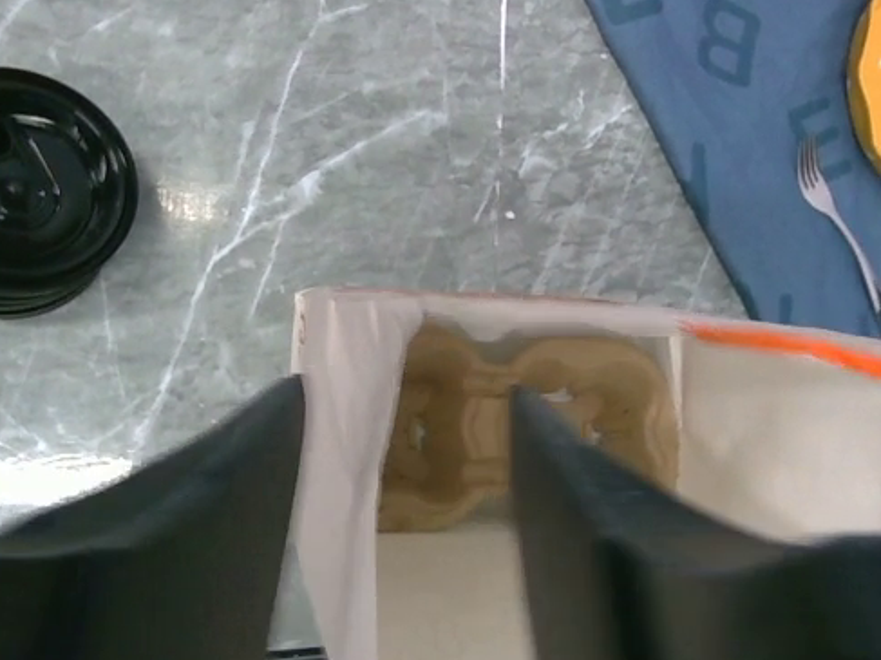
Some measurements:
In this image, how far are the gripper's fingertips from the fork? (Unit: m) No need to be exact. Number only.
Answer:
0.44
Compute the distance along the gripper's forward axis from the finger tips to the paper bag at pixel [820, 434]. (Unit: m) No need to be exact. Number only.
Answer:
0.06
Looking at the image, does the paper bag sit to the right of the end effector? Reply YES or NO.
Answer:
YES
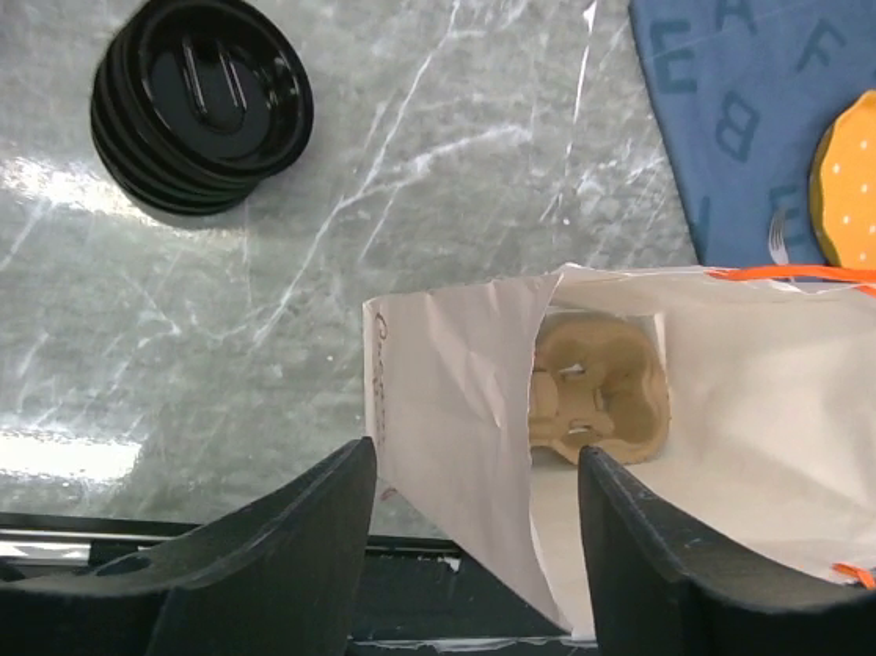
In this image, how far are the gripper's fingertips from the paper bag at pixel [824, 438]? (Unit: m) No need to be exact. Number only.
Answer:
0.26
